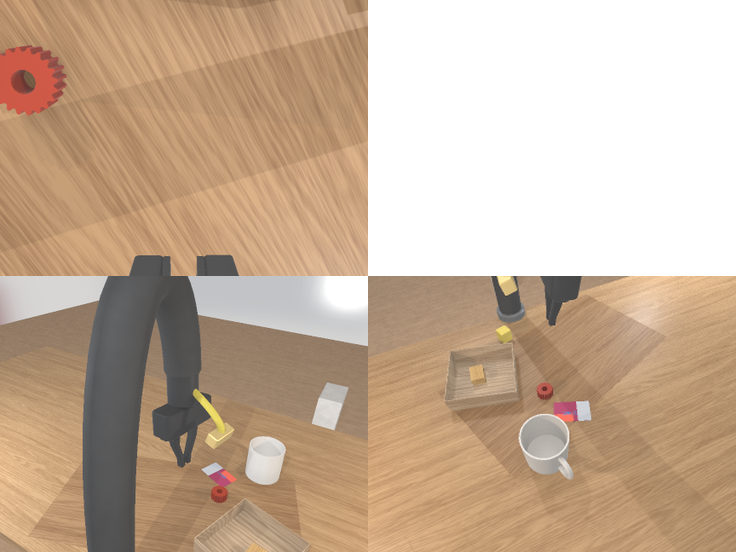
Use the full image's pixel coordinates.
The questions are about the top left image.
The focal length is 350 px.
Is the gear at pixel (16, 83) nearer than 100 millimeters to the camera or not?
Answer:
no
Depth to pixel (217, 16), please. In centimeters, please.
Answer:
roughly 22.0 centimeters
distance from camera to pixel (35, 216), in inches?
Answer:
roughly 10.0 inches
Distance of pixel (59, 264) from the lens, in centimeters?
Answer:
roughly 26.7 centimeters
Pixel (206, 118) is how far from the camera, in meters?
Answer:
roughly 0.239 meters
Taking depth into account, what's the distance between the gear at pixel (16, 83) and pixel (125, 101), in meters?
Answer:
roughly 0.068 meters
